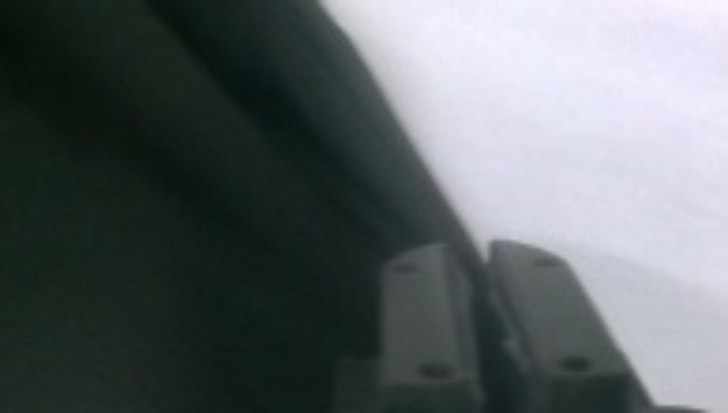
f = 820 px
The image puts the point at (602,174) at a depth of 13.9 centimetres.
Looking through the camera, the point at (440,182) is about 14.4 centimetres away.
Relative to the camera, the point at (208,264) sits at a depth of 14.9 centimetres.
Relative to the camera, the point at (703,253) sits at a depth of 12.9 centimetres.
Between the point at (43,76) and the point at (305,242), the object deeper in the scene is the point at (43,76).
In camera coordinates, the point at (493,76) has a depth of 15.0 centimetres.
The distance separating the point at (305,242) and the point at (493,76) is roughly 4.6 centimetres.
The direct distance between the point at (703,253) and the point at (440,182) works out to 4.5 centimetres.
